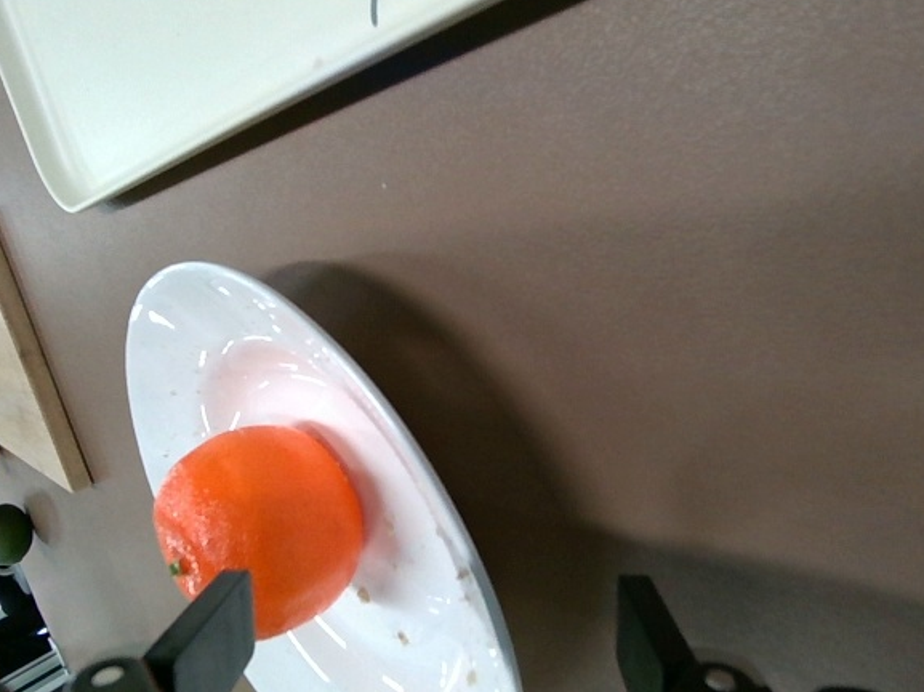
<question>Please report the distance between the fingertips and the orange @ (258, 500).
[A] 0.071 m [B] 0.149 m</question>
<answer>[A] 0.071 m</answer>
<question>What lateral offset separates the plate @ (407, 663) from the gripper's fingertips?</question>
<answer>0.017 m left</answer>
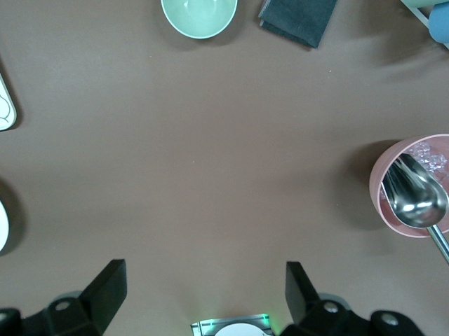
<question>Please report the distance between the fingertips and the pink bowl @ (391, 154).
[A] 0.876 m [B] 0.444 m [C] 0.225 m</question>
<answer>[B] 0.444 m</answer>
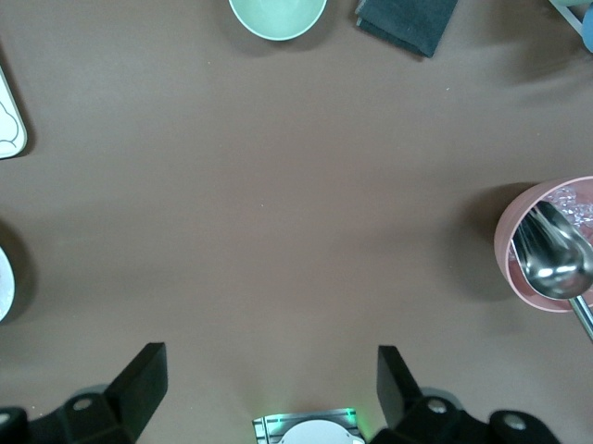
<question>Please report the distance between the fingertips and the pink bowl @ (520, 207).
[A] 0.721 m [B] 0.445 m</question>
<answer>[B] 0.445 m</answer>
